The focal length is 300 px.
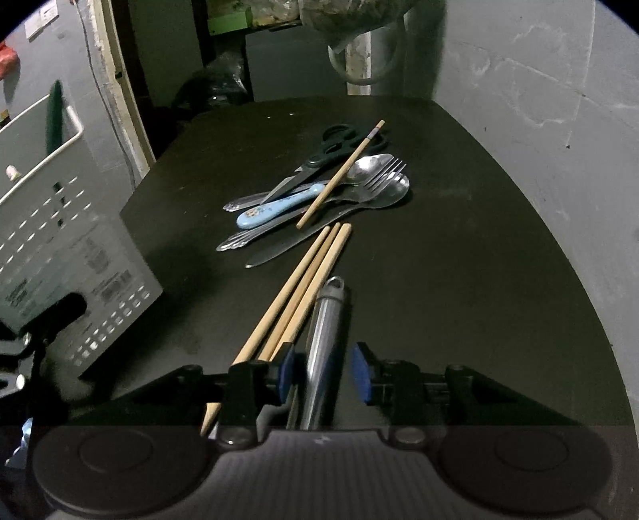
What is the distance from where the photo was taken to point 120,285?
6.68 inches

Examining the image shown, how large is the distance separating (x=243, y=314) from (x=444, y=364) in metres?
0.137

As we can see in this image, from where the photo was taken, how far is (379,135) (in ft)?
1.165

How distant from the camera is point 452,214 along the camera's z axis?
25.7 cm

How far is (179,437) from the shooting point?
0.051 meters

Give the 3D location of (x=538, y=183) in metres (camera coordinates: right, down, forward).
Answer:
(0.235, -0.104, 0.248)

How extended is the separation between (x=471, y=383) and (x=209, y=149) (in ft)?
1.438

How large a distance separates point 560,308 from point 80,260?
1.139ft

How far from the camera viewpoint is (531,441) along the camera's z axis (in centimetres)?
4.4

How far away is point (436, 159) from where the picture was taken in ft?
1.072

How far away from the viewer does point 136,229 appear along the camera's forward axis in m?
0.276

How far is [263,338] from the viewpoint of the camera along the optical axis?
186mm

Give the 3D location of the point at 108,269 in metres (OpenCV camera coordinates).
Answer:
(-0.143, -0.006, 0.158)

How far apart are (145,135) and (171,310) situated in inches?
36.73

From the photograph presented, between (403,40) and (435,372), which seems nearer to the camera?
(435,372)

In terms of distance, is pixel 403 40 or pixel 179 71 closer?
pixel 403 40

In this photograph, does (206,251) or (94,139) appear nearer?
(206,251)

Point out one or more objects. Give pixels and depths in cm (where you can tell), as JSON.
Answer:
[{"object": "single chopstick", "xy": [343, 171], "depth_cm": 28.1}, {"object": "blue-handled utensil", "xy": [279, 208], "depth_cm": 25.4}, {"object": "holder", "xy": [60, 248]}, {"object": "black table", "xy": [459, 280], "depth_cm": 20.8}, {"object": "knife", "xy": [295, 240], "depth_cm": 24.2}, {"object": "fork", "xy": [383, 176], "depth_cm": 26.7}]
